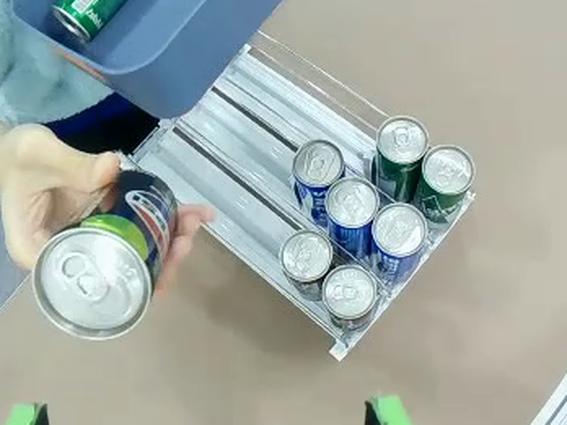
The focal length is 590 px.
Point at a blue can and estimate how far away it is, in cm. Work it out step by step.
Pixel: (354, 199)
Endpoints: (328, 219), (372, 219)
Size in pixels = 372 - 328 = 44 px
Actual size ≈ 4.2 cm
Depth = focal length · actual size / size in pixels = 590 · 4.2 / 44 = 56.3 cm
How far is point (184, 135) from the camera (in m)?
0.765
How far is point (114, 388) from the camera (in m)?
0.693
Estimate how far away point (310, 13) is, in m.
0.777
